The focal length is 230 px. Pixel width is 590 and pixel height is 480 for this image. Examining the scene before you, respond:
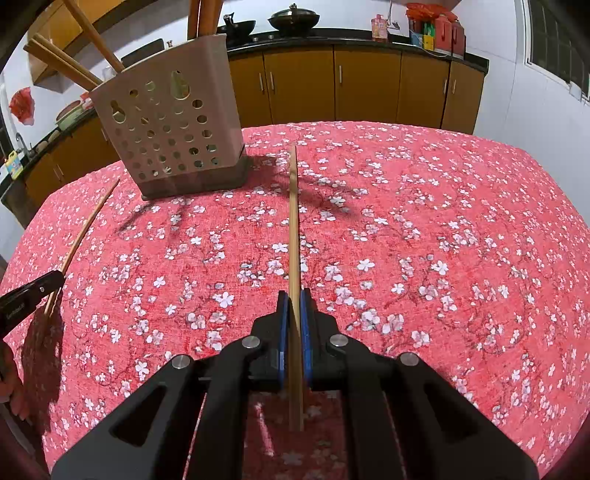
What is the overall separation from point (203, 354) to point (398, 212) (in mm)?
175

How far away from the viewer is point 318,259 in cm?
15.0

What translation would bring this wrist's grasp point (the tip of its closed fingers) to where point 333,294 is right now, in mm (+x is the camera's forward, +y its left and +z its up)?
(3, -22, 4)

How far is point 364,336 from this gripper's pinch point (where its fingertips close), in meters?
0.044

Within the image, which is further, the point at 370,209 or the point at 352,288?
the point at 370,209

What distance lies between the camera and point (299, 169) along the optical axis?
0.223 meters

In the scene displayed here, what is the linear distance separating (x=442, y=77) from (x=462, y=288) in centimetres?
159.9

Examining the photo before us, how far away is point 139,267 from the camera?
0.156m

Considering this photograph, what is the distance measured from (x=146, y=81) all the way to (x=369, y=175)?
21.8cm

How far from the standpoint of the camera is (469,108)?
1085 mm

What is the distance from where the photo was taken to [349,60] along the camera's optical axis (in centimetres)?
94.2

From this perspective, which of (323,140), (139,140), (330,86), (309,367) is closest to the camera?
(309,367)

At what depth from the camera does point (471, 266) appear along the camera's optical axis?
0.131 metres

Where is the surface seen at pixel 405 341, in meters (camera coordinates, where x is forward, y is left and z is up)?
(0.107, -0.062, -0.057)

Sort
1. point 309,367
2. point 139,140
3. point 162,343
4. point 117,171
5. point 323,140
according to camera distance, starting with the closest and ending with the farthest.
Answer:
point 309,367
point 162,343
point 139,140
point 323,140
point 117,171

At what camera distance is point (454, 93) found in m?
1.018

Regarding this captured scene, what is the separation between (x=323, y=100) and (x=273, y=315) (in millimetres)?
1350

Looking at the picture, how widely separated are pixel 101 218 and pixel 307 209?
25.5 centimetres

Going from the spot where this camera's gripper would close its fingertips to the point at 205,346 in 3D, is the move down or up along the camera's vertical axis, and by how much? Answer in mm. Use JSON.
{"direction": "down", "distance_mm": 26}

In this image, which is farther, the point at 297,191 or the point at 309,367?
the point at 297,191

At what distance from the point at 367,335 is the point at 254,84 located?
4.311 ft

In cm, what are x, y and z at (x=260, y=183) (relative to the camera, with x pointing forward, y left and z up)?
(21.1, 3.2, 5.4)

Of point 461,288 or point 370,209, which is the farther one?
point 370,209

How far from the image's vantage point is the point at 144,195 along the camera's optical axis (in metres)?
0.216

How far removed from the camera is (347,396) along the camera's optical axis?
0.168 feet

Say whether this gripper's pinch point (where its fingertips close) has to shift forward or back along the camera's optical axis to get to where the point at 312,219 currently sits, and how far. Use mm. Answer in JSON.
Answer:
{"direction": "forward", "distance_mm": 46}

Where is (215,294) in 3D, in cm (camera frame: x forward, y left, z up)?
(13.8, 5.1, -3.5)
